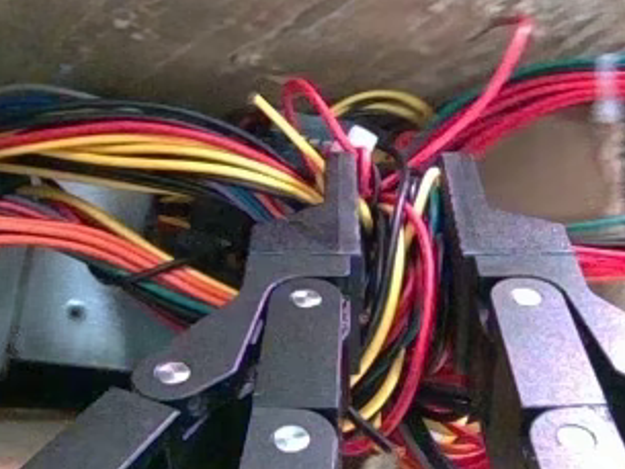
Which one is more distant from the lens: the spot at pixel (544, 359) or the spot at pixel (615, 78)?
spot at pixel (615, 78)
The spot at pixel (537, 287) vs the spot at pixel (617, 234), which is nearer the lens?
spot at pixel (537, 287)
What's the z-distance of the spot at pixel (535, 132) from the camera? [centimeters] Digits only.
21.3
